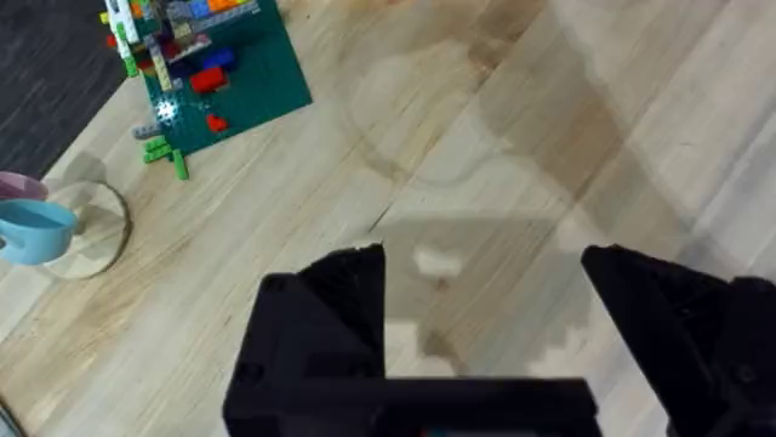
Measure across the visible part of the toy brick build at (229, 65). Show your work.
True span ≈ 16.1 cm
Endpoints: (146, 89), (292, 48)
Span in pixels = √((292 − 146)² + (89 − 48)²) = 152 px
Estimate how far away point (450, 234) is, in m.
0.411
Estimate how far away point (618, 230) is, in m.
0.394
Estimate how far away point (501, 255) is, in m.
0.403
